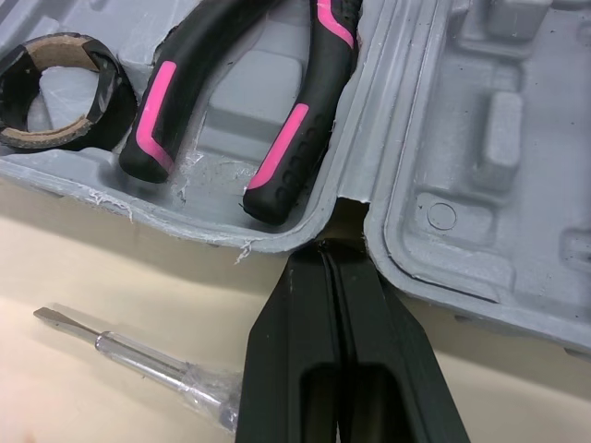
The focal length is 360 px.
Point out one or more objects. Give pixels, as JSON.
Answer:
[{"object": "small clear-handled screwdriver", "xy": [139, 360]}]

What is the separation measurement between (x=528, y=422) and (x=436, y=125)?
0.077 m

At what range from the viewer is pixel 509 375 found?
89 millimetres

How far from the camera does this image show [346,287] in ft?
0.231

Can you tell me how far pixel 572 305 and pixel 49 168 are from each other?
134 millimetres

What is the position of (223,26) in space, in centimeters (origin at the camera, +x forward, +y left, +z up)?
(10.9, 2.2, 5.9)

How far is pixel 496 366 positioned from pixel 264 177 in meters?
0.074

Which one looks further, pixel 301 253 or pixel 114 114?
pixel 114 114

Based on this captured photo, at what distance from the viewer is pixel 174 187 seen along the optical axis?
0.346ft

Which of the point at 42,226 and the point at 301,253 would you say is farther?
the point at 42,226

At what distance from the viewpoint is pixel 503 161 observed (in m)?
0.093

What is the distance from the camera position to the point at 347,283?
72 mm

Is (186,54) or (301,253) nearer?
(301,253)

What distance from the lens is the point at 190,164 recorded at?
107 millimetres

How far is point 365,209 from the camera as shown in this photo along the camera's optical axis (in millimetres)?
90

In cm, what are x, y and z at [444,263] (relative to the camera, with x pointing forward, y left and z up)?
(8.0, -3.2, -0.9)

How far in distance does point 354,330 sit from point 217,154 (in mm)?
69

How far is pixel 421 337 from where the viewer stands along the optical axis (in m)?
0.066
